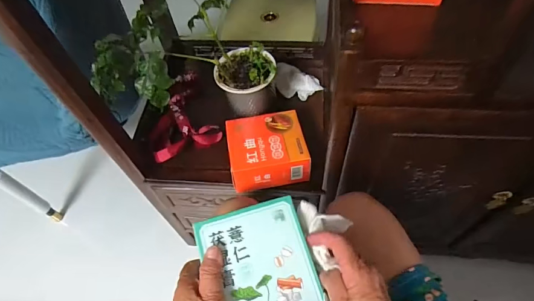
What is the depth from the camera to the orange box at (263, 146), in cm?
59.2
